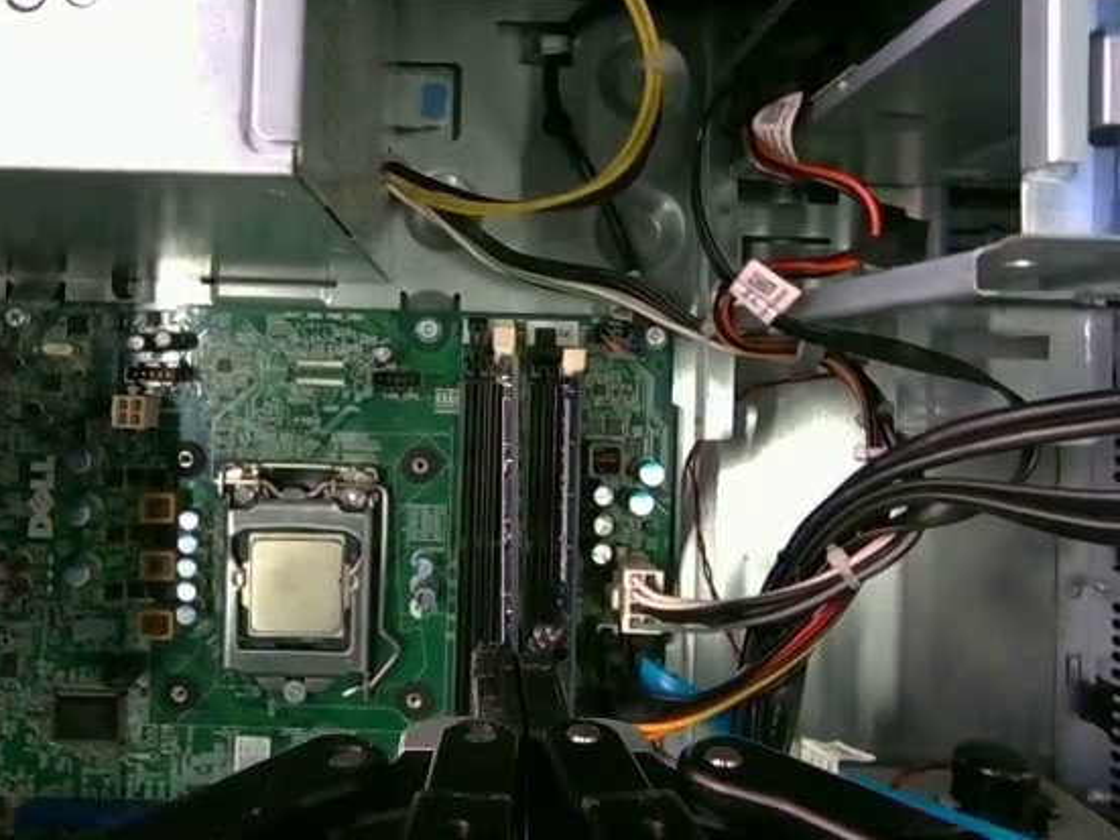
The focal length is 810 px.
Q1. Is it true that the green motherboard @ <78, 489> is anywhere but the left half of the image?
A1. no

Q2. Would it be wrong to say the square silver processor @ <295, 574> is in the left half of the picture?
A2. no

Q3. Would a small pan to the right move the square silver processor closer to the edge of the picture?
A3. yes

